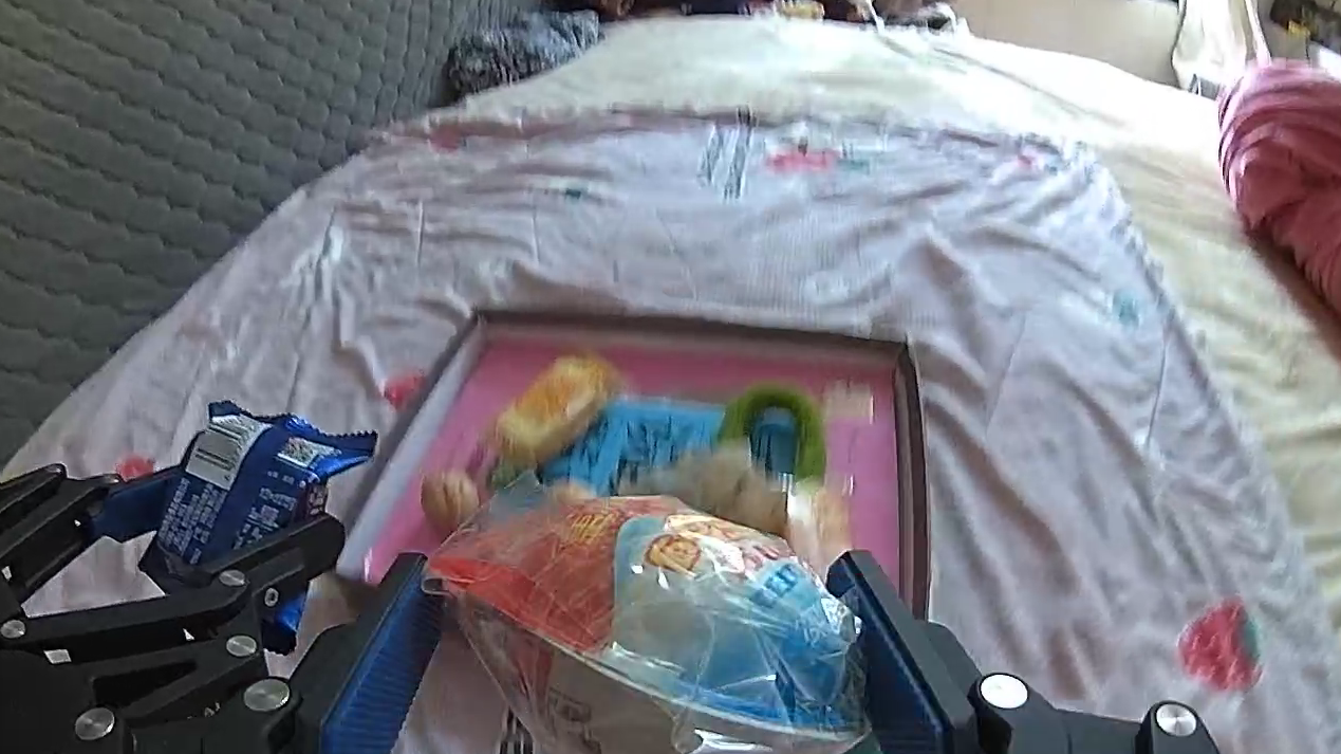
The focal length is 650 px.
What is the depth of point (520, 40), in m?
1.132
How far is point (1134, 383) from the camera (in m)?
0.366
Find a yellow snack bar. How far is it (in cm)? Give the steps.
Pixel: (555, 403)
Endpoints: (529, 385), (579, 435)
Span in the image = √((579 - 529)² + (435 - 385)²) = 71 px
Real span ≈ 4.3 cm
Distance from the camera = focal length × real span / span in the image = 650 × 4.3 / 71 = 39.4 cm
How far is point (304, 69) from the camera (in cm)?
78.6
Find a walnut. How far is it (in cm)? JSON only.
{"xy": [449, 495], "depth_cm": 34.3}
